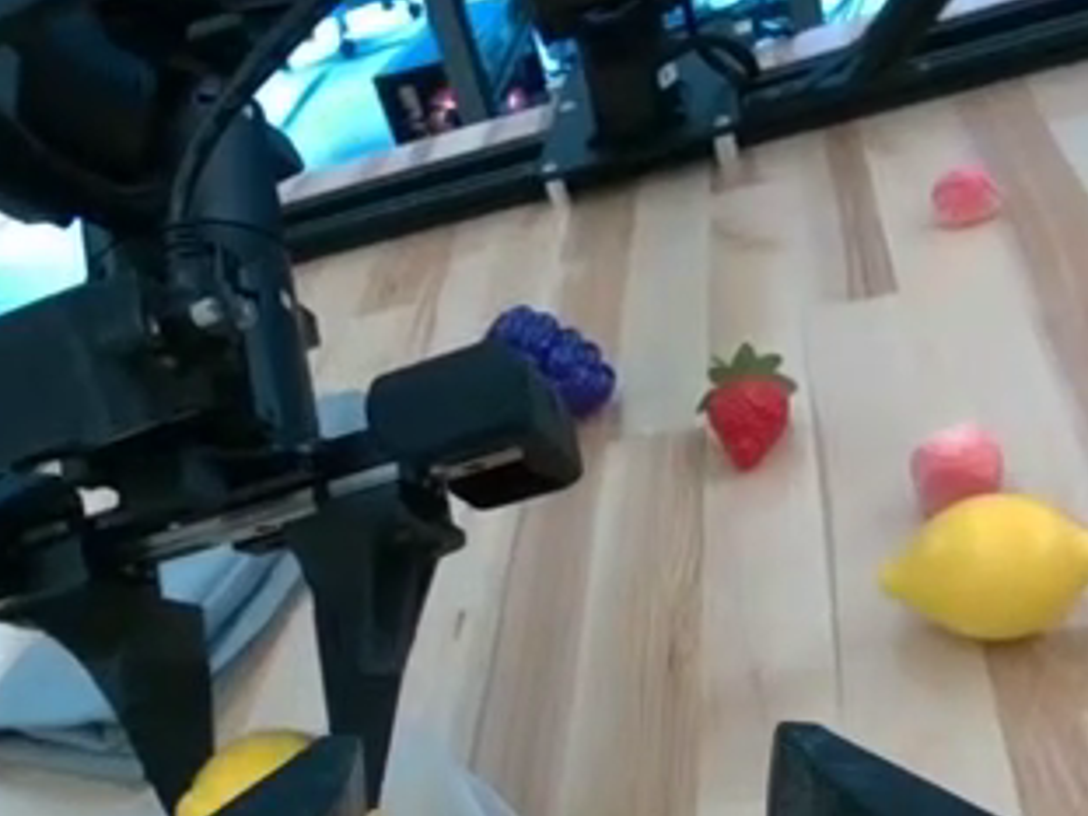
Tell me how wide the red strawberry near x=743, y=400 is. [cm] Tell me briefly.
The width of the red strawberry near x=743, y=400 is 3.6 cm.
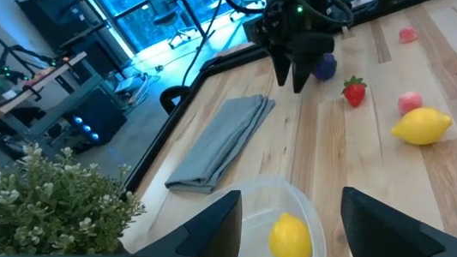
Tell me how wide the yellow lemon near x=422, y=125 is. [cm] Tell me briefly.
The width of the yellow lemon near x=422, y=125 is 4.5 cm.
